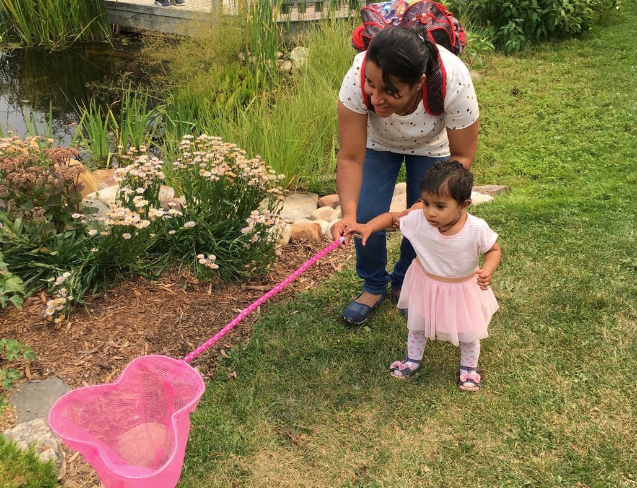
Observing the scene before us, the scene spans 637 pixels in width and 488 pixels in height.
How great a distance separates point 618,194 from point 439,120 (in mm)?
2184

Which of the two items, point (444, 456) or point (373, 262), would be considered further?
point (373, 262)

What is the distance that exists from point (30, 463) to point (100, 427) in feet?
1.21

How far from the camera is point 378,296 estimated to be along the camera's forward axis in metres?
3.01

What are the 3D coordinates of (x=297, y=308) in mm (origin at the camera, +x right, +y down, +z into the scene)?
(-116, 351, 3113)

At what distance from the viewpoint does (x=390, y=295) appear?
10.4ft

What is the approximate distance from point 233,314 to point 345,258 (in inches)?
34.9

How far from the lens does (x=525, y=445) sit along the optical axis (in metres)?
2.26

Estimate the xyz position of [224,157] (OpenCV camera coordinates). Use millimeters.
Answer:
(-550, -503, 3338)

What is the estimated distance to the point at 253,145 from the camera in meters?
4.33

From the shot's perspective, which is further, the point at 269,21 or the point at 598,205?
the point at 269,21

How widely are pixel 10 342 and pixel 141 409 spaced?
2.88 ft

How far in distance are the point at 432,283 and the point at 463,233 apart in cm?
27

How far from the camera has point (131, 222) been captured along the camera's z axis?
9.14ft

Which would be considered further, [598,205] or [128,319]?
[598,205]

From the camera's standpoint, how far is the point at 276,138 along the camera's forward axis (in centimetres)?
430

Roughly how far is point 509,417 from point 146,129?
14.6ft

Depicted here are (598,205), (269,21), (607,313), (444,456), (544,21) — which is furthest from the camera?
(544,21)

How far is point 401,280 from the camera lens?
306 centimetres

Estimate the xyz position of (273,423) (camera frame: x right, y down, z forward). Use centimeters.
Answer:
(-19, 76, 243)

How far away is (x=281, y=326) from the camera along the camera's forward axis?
2.97 metres

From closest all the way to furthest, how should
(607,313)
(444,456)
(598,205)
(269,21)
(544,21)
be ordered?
(444,456) → (607,313) → (598,205) → (269,21) → (544,21)

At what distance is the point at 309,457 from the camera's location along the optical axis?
2285 mm
